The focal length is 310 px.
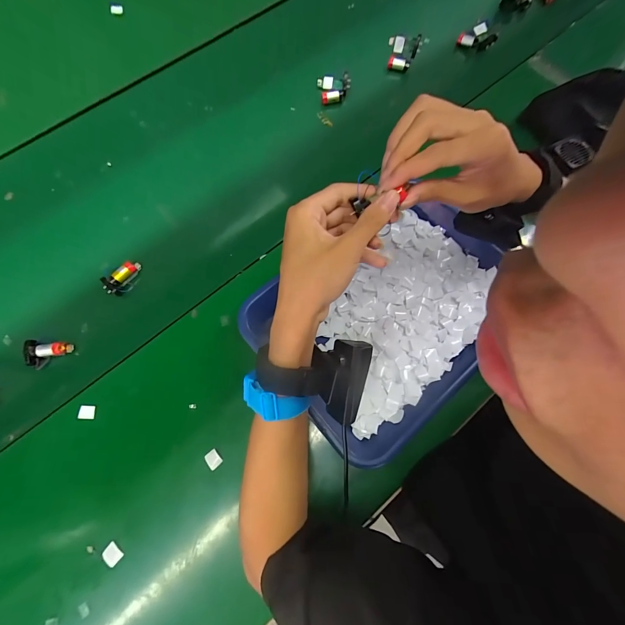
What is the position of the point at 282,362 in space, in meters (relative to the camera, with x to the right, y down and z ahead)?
(-0.023, 0.039, 0.241)

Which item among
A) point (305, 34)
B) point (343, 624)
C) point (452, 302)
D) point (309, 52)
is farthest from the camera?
point (309, 52)

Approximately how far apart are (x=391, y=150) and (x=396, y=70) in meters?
0.450

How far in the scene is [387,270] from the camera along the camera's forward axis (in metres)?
0.424

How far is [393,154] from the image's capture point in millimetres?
253

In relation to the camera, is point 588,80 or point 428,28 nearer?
point 588,80

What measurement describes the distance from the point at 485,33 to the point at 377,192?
0.582m

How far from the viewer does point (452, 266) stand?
437mm

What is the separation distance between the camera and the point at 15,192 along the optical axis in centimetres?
47.3

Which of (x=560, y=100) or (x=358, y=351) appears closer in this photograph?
(x=358, y=351)

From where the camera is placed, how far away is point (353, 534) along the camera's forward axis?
0.885 feet

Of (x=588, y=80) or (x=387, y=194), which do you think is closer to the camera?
(x=387, y=194)

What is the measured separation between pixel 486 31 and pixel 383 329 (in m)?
0.616

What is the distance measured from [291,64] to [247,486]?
43.30 inches

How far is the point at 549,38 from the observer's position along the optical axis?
1.972 feet

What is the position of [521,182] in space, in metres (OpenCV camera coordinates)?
(0.185, -0.115, 0.275)

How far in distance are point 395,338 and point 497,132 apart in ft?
0.792

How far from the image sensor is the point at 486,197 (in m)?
0.268

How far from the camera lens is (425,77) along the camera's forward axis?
0.590 m

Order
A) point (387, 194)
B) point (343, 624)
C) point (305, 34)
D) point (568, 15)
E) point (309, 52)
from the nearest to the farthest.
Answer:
point (343, 624)
point (387, 194)
point (568, 15)
point (305, 34)
point (309, 52)

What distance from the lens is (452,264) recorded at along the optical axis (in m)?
0.438

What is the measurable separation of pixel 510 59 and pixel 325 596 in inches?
34.14

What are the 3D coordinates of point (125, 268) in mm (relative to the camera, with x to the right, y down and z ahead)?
(-258, -61, 429)
